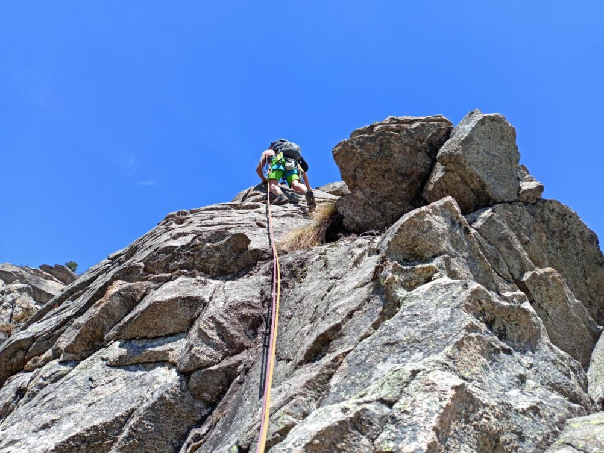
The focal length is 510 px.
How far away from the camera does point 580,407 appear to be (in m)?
4.94

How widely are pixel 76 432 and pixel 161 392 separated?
128 cm

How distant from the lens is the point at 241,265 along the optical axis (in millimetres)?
10155

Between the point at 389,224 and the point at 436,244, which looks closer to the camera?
the point at 436,244

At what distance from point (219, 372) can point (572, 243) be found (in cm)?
676

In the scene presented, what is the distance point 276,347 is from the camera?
7.32 metres

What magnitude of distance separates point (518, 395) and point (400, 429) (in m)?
1.42

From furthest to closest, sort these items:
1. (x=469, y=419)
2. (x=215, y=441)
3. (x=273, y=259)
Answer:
(x=273, y=259) > (x=215, y=441) > (x=469, y=419)

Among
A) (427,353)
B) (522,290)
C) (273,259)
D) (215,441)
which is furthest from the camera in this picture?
(273,259)

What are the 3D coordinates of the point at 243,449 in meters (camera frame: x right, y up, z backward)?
(-0.58, -2.21, -5.07)

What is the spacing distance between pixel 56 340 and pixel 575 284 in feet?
32.3

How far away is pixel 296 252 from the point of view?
9641 mm

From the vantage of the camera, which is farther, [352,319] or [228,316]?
[228,316]

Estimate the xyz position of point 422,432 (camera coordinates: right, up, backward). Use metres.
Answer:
(0.90, -1.53, -3.81)

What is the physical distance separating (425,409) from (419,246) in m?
2.99

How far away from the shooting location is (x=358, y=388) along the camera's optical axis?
194 inches

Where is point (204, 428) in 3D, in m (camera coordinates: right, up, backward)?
(-1.27, -2.64, -6.71)

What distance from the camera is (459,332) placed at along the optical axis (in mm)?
4954

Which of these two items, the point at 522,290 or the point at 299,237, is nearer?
the point at 522,290

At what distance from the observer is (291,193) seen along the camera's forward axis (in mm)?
14853

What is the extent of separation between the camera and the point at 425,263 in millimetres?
6532

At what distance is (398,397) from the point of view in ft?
14.0

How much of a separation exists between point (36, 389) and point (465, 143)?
8.59 meters
